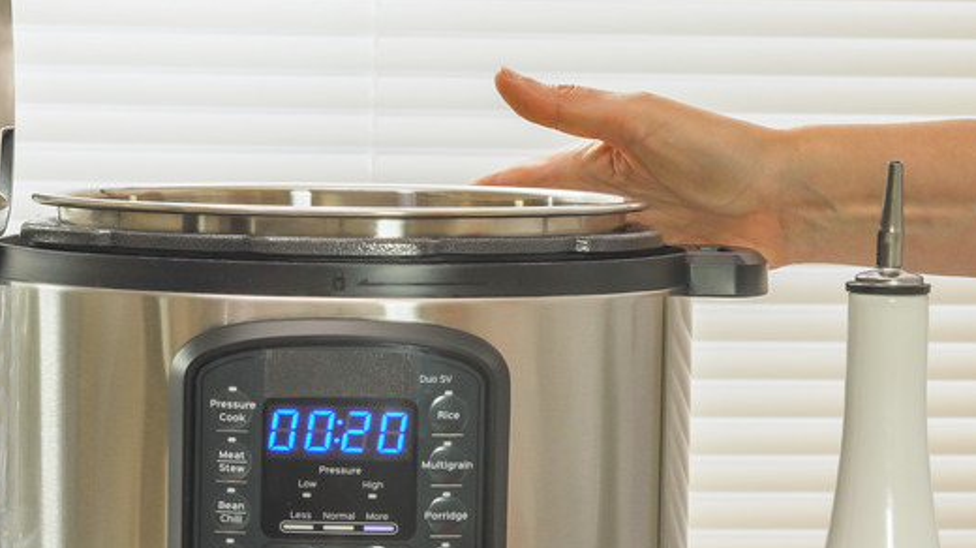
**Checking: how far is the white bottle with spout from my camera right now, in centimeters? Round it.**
111

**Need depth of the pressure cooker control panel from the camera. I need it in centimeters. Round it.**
108

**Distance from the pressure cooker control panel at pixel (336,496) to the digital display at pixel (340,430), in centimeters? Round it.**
3

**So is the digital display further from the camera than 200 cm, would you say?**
no

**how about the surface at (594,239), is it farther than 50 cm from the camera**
yes

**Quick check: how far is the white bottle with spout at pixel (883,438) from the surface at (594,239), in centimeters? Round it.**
16

